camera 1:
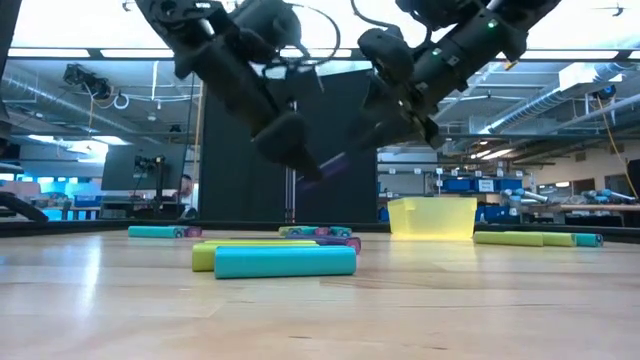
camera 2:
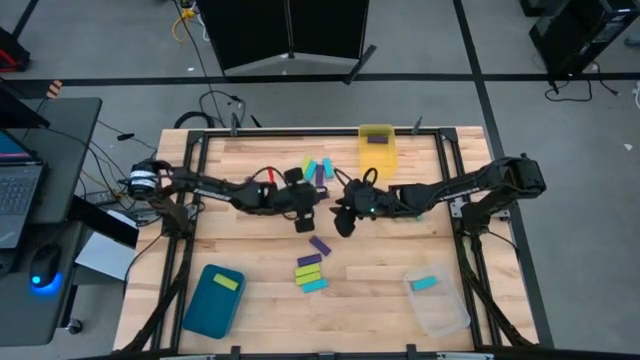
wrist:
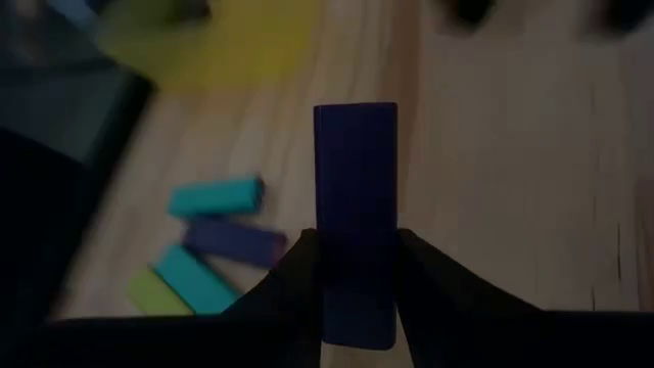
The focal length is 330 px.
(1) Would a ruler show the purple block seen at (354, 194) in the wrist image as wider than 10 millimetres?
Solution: Yes
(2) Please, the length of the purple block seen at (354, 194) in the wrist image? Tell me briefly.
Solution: 74 millimetres.
